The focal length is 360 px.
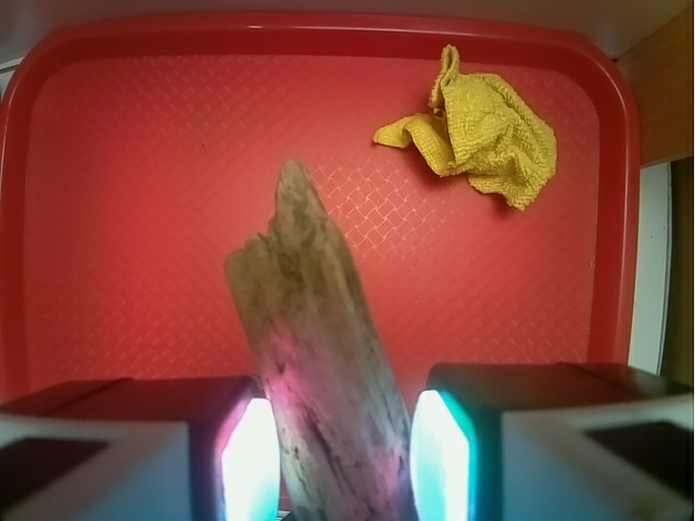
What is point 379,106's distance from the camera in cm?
21.6

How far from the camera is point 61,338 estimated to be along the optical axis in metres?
0.225

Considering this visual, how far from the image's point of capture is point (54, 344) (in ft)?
0.740

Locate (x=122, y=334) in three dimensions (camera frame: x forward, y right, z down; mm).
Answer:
(224, -134, 44)

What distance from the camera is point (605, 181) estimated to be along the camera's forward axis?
211mm

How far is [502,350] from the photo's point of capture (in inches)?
8.61

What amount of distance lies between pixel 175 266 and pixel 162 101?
0.343 feet

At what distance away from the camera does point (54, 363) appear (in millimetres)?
226

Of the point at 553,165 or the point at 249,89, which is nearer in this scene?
the point at 553,165

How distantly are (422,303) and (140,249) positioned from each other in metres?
0.179

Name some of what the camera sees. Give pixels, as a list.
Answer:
- wood chip (316, 370)

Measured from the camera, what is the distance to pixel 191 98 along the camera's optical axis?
8.62 inches

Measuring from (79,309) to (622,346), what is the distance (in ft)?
1.133

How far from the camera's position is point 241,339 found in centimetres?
22.3

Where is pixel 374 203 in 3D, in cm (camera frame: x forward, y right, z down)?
(21.7, 2.6, -3.8)

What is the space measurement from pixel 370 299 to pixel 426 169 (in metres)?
0.085

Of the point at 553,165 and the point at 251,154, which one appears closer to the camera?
the point at 553,165
